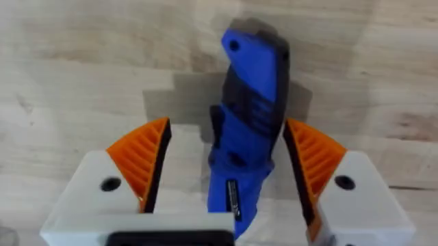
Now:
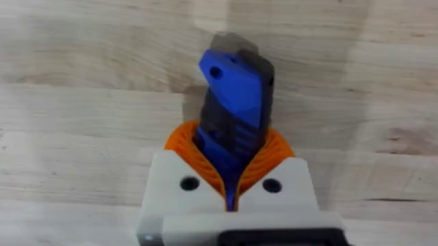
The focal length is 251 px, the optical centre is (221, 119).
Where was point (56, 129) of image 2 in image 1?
[82, 106]
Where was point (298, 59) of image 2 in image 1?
[314, 41]
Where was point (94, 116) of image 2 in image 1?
[119, 94]
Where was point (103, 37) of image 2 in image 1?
[134, 15]
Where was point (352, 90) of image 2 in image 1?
[365, 73]
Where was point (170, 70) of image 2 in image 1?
[193, 49]
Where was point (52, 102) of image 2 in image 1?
[81, 79]
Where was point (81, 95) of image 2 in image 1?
[108, 72]
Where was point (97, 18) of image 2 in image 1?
out of view
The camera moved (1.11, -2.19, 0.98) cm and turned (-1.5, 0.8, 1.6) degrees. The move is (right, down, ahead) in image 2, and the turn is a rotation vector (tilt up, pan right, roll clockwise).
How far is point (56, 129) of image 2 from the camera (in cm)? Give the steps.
Match in image 1: (82, 106)
Lens distortion: small
With the camera's turn undone = (82, 106) rotated by (1.5, -0.8, -1.6) degrees = (77, 103)
Shift in y = 103 − 129 = -26 px
Pixels from centre = 103 − 119 = -16 px
Depth = (focal length × move down − pixels from centre × move ahead) ÷ shift = (251 × (-2.19) − (-16) × 0.98) ÷ (-26) = (-549.69 − (-15.68)) ÷ (-26) = -534.01 ÷ (-26) = 20.5 cm
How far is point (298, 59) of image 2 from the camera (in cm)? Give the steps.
Match in image 1: (314, 41)
Lens distortion: small
With the camera's turn undone = (314, 41) rotated by (1.5, -0.8, -1.6) degrees = (309, 32)
Shift in y = 32 − 59 = -27 px
Pixels from centre = 32 − 119 = -87 px
Depth = (focal length × move down − pixels from centre × move ahead) ÷ shift = (251 × (-2.19) − (-87) × 0.98) ÷ (-27) = (-549.69 − (-85.26)) ÷ (-27) = -464.43 ÷ (-27) = 17.2 cm
